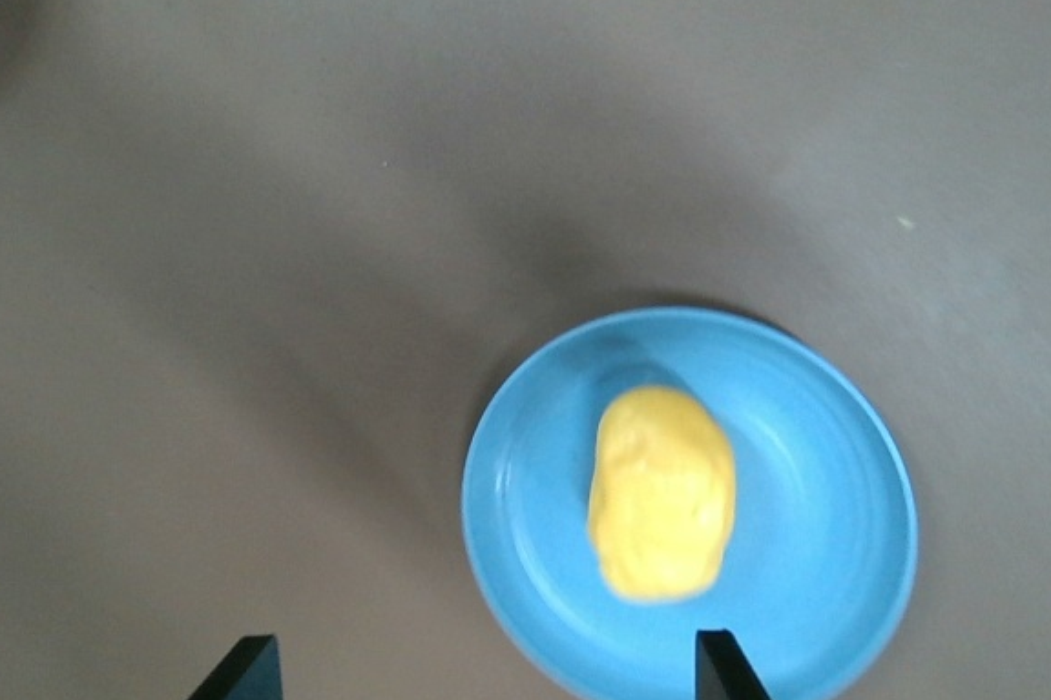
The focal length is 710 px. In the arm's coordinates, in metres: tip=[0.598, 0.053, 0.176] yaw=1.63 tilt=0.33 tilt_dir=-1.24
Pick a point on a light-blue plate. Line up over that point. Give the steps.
Light-blue plate: pixel (812, 587)
Where the gripper would land: (602, 479)
Gap right in the picture ≈ 0.083 m
Gap up in the picture ≈ -0.056 m
Picture right, in the arm's axes = (cos(yaw), sin(yaw)) = (cos(1.63), sin(1.63)) = (-0.059, 0.998)
Picture up, in the arm's axes = (-sin(yaw), cos(yaw)) = (-0.998, -0.059)
Move = gap right × picture right + gap up × picture up = 0.083 × (-0.059, 0.998) + (-0.056) × (-0.998, -0.059) = (0.051, 0.086) m
New position = tip + move = (0.598, 0.053) + (0.051, 0.086) = (0.649, 0.139) m
Length of the move = √(0.051² + 0.086²) = 0.100 m
Lined up already (within 0.02 m)? 0.100 ≥ 0.02, so no
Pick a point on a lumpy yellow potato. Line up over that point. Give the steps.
Lumpy yellow potato: pixel (663, 500)
Where the gripper would land: (602, 479)
Gap right in the picture ≈ 0.024 m
Gap up in the picture ≈ -0.005 m
Picture right, in the arm's axes = (cos(yaw), sin(yaw)) = (cos(1.63), sin(1.63)) = (-0.059, 0.998)
Picture up, in the arm's axes = (-sin(yaw), cos(yaw)) = (-0.998, -0.059)
Move = gap right × picture right + gap up × picture up = 0.024 × (-0.059, 0.998) + (-0.005) × (-0.998, -0.059) = (0.004, 0.024) m
New position = tip + move = (0.598, 0.053) + (0.004, 0.024) = (0.602, 0.077) m
Length of the move = √(0.004² + 0.024²) = 0.024 m
Lined up already (within 0.02 m)? 0.024 ≥ 0.02, so no
